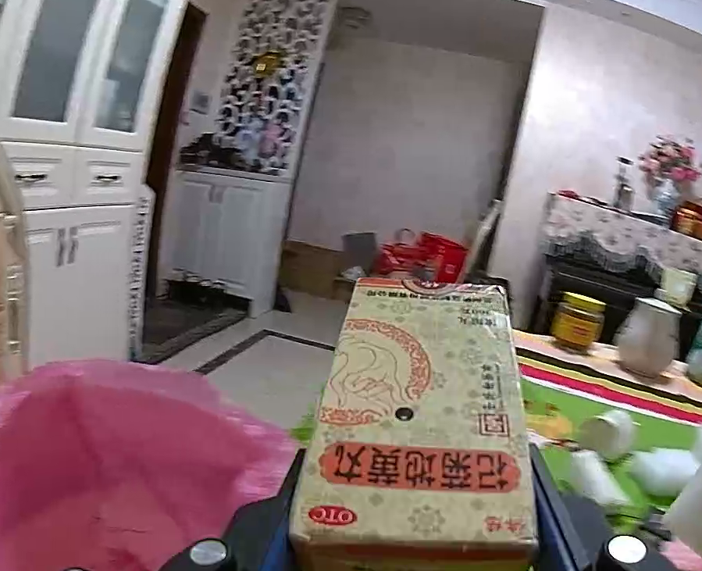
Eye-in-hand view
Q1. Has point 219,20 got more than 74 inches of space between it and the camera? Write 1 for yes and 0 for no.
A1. 1

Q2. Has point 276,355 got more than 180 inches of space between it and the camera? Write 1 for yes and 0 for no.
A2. 0

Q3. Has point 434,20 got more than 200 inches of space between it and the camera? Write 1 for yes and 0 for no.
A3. 0

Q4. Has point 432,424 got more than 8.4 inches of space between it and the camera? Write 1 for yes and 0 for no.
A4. 0

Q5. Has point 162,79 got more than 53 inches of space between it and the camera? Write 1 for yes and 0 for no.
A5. 1

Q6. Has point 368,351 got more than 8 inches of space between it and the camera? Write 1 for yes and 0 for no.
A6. 0

